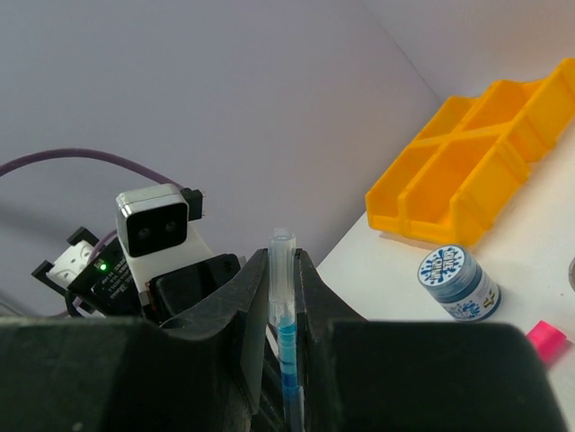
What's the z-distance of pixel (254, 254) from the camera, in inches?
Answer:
5.4 in.
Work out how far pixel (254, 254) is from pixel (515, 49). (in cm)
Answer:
73.6 cm.
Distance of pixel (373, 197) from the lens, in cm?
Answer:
68.3 cm.
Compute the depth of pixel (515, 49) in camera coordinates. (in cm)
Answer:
64.8 cm.
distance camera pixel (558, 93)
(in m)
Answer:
0.498 m.
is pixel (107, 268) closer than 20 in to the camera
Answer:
Yes.
